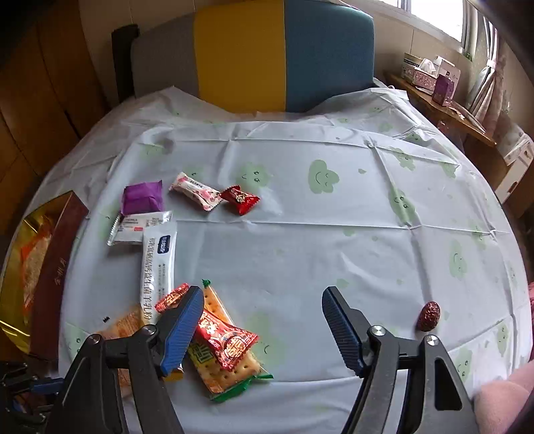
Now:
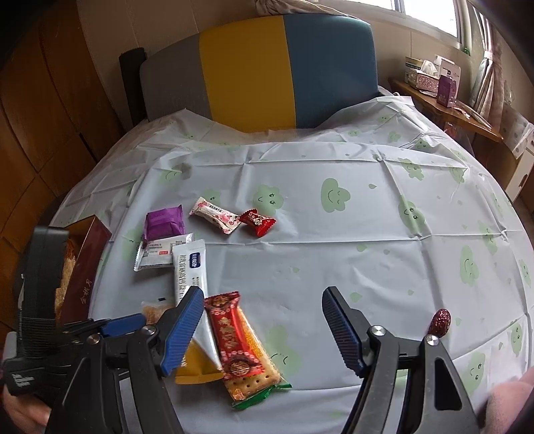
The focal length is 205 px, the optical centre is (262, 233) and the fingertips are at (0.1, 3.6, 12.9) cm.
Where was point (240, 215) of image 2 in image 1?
[222, 191]
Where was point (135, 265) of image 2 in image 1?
[109, 239]
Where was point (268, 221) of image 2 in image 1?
[251, 198]
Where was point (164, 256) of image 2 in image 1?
[139, 232]
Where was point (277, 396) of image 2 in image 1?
[257, 387]
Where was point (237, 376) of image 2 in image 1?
[213, 367]
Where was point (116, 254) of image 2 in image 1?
[91, 231]
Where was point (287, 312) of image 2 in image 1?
[270, 298]
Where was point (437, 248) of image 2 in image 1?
[426, 240]
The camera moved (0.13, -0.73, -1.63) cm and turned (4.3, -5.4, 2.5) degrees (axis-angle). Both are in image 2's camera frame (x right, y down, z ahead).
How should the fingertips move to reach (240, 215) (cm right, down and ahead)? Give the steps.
In image 1: (222, 191)
Lens distortion: small
With the camera's turn undone = (222, 191) rotated by (-4.3, 5.4, -2.5) degrees = (241, 209)
Shift in y = 209 - 215 = -6 px, too small to triangulate
Depth ~ 26.9 cm
Right of the camera = (x - centre x) * depth / focal length = (240 - 262) * 26.9 / 205 = -2.9 cm
Down from the camera = (y - centre y) * depth / focal length = (215 - 233) * 26.9 / 205 = -2.4 cm
Offset = (right, down, depth) - fingertips = (-2.9, -2.4, 26.9) - (0.1, 3.6, 12.9) = (-3.0, -6.0, 14.0) cm
Would the fingertips close on that exact spot? no
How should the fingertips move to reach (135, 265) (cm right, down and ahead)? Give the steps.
In image 1: (109, 239)
Lens distortion: too large to triangulate
Depth ~ 23.5 cm
Right of the camera ~ -17.1 cm
Down from the camera ~ 4.4 cm
Offset = (right, down, depth) - fingertips = (-17.1, 4.4, 23.5) - (0.1, 3.6, 12.9) = (-17.2, 0.8, 10.6) cm
Would the fingertips close on that exact spot? no
